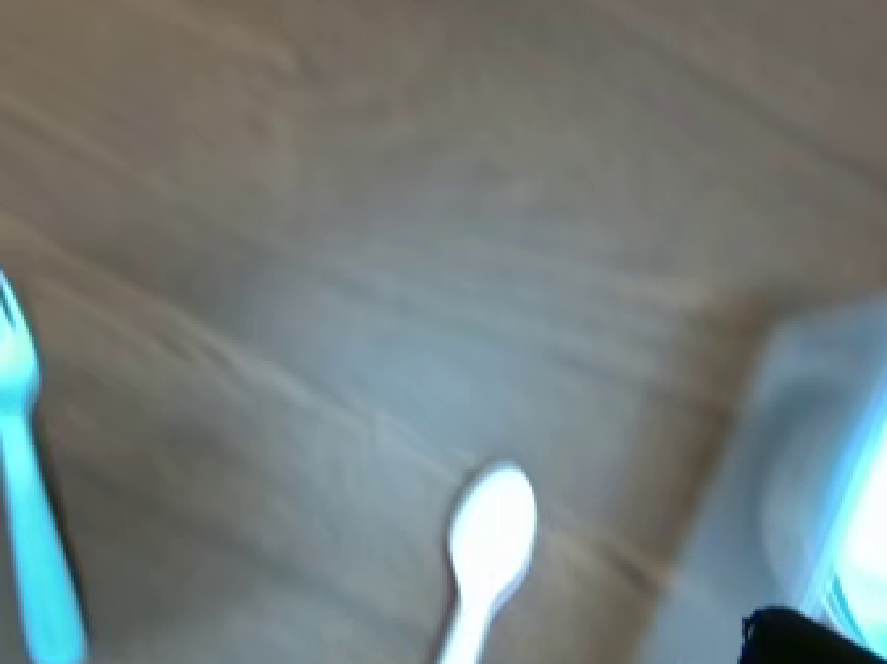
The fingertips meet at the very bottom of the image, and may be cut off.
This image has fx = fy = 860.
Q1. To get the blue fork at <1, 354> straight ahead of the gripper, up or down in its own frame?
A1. Move the gripper down.

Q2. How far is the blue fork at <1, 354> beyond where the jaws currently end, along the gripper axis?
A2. 22.6 cm forward.

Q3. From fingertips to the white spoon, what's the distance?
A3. roughly 27.4 cm

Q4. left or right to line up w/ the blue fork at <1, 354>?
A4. Pretty sure it's left.

